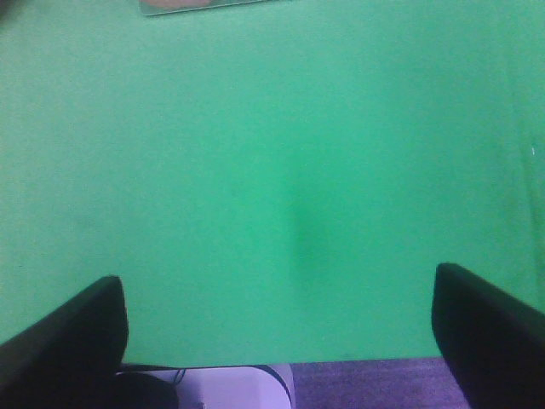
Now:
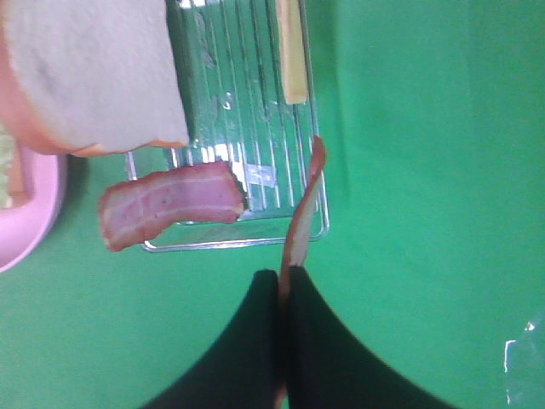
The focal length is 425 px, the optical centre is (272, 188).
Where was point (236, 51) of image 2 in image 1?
out of view
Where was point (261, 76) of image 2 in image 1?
out of view
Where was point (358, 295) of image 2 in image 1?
[353, 91]
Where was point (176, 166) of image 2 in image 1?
out of view
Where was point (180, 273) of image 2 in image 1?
[138, 75]
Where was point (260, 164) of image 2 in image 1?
out of view
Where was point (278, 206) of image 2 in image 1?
out of view
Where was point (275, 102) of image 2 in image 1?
out of view
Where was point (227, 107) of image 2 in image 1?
out of view
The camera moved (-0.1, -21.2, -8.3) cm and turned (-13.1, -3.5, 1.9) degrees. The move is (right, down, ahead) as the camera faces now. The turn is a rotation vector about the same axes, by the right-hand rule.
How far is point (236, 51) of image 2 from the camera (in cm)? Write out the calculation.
In image 1: out of view, so can't triangulate
Depth by eye ≈ 31.8 cm
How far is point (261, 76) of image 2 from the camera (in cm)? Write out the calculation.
In image 1: out of view, so can't triangulate
Depth by eye ≈ 31.9 cm
